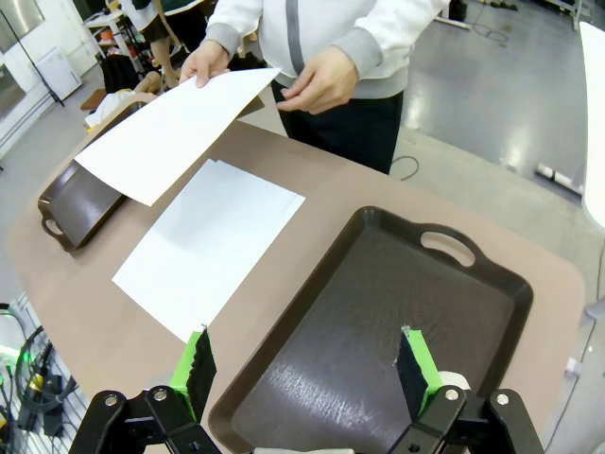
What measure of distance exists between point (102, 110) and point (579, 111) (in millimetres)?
3495

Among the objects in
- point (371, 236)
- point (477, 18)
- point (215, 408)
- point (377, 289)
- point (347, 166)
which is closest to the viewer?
point (215, 408)

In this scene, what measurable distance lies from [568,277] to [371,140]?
522 millimetres

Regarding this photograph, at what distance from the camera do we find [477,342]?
15.33 inches

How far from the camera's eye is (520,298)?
0.396 m

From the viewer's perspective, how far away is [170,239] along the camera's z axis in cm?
56.5

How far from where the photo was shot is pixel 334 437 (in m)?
0.363

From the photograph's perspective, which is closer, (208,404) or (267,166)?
(208,404)

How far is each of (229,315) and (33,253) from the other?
0.555 m

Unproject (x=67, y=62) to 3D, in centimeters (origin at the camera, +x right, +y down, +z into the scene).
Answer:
(-268.7, -196.7, 280.4)

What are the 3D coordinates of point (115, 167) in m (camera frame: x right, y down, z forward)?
(-0.266, -0.097, 0.420)

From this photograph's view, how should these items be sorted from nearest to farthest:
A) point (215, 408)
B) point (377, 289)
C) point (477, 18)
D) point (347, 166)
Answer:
point (215, 408)
point (377, 289)
point (347, 166)
point (477, 18)

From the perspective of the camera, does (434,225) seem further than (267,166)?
No

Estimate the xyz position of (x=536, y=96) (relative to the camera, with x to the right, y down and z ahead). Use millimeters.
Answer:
(1603, -974, 1840)

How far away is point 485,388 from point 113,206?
0.709m

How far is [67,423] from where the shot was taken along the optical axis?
53.9cm

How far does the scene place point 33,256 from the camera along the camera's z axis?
0.615 meters

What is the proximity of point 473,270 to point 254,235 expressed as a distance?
13.21 inches

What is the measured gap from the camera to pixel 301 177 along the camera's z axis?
0.586 meters

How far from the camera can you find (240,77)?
507 mm

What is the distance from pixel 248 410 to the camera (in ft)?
1.295

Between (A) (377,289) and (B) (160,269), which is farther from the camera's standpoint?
(B) (160,269)

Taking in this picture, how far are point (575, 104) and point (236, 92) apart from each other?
253.9 cm
